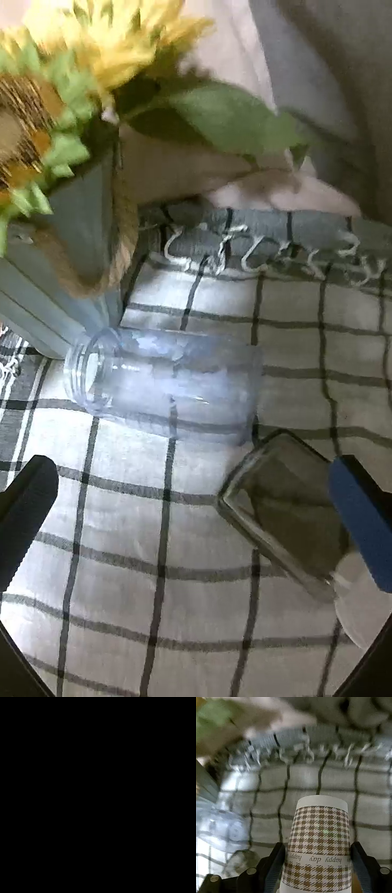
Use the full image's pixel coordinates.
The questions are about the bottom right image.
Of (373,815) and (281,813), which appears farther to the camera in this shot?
(281,813)

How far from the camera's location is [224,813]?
0.792 ft

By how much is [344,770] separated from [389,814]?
4.15 inches

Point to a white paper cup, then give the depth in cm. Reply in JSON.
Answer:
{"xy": [319, 850], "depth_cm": 9.0}

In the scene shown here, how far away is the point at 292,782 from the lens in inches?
9.43

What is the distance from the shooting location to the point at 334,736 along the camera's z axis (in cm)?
22.3

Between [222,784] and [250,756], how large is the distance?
0.10 meters

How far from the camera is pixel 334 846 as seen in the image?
9.2cm

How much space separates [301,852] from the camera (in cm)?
9.4

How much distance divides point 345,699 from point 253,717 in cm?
19.2

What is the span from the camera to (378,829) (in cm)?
16.5

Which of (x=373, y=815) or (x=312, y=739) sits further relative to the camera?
(x=312, y=739)

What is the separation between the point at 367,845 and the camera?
0.16 meters

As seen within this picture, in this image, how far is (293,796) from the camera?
0.23 meters

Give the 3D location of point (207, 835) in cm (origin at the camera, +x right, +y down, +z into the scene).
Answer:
(-21.1, 8.5, 25.9)

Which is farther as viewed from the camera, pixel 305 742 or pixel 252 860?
pixel 305 742

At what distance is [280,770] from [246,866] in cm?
17.9

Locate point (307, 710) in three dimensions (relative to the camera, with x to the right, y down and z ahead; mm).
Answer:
(19, -178, 240)
